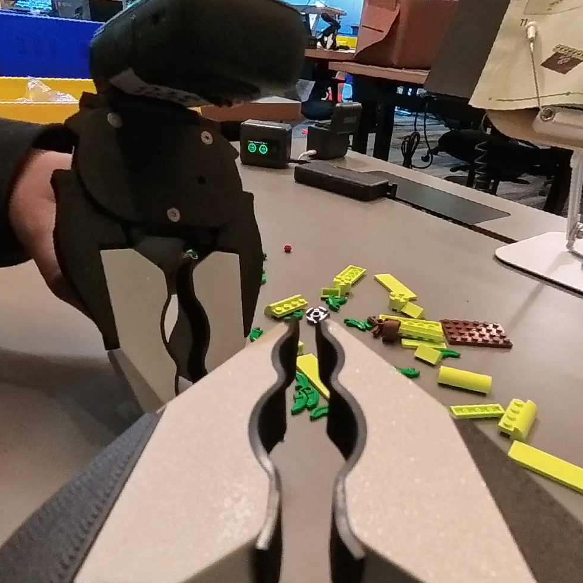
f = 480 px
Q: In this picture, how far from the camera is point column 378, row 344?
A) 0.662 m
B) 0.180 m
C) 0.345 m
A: C) 0.345 m
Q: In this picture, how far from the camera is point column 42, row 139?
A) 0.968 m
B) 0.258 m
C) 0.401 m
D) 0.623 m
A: B) 0.258 m
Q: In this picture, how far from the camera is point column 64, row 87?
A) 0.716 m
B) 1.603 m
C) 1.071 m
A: A) 0.716 m
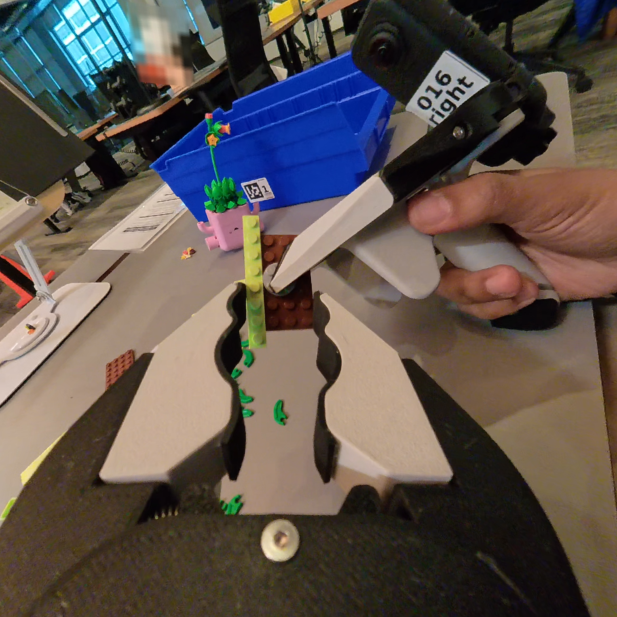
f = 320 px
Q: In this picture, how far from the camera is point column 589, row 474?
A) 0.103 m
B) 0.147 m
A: B) 0.147 m
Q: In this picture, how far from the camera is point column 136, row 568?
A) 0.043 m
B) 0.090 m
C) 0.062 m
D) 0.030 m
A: A) 0.043 m
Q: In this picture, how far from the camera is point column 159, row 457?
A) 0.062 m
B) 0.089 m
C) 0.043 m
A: A) 0.062 m
